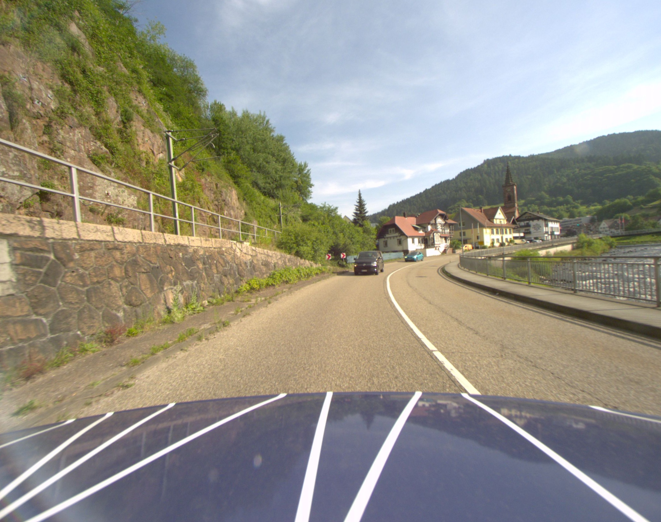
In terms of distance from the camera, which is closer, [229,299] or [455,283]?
[229,299]

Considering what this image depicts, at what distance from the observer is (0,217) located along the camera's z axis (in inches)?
328

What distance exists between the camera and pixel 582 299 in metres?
8.21

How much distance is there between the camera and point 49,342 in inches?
147

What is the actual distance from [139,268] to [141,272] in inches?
4.0

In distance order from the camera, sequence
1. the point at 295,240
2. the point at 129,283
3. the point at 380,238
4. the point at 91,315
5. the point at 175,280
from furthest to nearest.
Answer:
1. the point at 380,238
2. the point at 295,240
3. the point at 175,280
4. the point at 129,283
5. the point at 91,315

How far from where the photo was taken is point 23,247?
145 inches

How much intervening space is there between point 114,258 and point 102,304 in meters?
1.00

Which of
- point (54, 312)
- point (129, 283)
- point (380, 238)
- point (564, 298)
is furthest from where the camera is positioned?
point (380, 238)

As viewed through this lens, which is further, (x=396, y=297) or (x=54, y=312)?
(x=396, y=297)

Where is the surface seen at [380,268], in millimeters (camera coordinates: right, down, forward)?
(4237, 614, 22211)

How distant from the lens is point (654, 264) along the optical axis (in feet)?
20.0

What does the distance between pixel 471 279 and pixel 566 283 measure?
6.66 m

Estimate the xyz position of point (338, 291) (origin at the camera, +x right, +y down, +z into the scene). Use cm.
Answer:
(38, 147, 1262)

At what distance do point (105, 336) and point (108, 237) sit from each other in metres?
1.98

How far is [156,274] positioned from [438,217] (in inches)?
2536

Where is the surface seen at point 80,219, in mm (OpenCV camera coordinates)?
(-9453, -1559, 9899)

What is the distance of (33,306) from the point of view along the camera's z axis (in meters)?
3.60

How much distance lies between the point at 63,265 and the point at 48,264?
19 cm

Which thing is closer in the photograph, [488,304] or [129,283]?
[129,283]

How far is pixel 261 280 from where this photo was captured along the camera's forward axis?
12452 mm

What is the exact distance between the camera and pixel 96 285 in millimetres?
4679

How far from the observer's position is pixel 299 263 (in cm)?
1844
